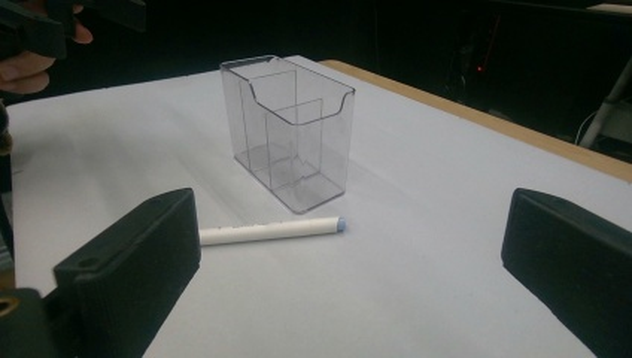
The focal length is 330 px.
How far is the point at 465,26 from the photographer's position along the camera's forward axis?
1907 millimetres

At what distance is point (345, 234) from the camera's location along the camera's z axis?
0.265 m

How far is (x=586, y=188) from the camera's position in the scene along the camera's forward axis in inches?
13.01

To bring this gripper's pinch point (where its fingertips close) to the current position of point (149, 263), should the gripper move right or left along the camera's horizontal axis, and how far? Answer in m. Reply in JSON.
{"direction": "left", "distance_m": 0.043}

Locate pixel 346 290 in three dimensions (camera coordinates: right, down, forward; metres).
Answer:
(0.021, 0.076, 0.221)

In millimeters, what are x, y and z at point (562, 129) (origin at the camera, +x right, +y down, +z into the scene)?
(1208, -242, 1570)

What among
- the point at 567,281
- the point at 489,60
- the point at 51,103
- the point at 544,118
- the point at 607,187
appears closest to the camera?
the point at 567,281

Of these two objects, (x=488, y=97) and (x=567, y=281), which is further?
(x=488, y=97)

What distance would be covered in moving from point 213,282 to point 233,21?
0.601 meters

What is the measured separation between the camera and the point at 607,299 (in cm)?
6.1

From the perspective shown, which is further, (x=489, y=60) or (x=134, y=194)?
(x=489, y=60)

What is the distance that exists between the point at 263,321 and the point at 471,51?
2.219 meters

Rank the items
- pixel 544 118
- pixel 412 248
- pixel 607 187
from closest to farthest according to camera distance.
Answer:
pixel 412 248 < pixel 607 187 < pixel 544 118

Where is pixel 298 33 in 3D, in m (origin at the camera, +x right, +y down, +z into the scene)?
(-0.041, -0.361, 0.804)

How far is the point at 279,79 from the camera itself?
30.4 cm

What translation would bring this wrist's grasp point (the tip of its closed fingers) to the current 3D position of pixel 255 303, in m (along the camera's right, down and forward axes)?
(-0.048, 0.074, 0.097)

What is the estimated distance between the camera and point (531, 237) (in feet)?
0.249

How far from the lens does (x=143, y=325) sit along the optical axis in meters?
0.064

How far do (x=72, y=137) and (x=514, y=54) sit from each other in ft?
6.859

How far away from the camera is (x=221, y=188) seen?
0.312 metres

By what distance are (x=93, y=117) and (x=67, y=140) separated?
0.222 ft

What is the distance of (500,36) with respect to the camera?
1880 millimetres

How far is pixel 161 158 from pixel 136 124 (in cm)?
10.3

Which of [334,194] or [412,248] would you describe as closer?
[412,248]

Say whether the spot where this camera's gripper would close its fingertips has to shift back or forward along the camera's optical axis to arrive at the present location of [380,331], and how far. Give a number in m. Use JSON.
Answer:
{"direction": "forward", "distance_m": 0.084}

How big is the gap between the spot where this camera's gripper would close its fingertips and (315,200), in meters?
0.178

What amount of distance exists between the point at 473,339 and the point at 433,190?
0.506 ft
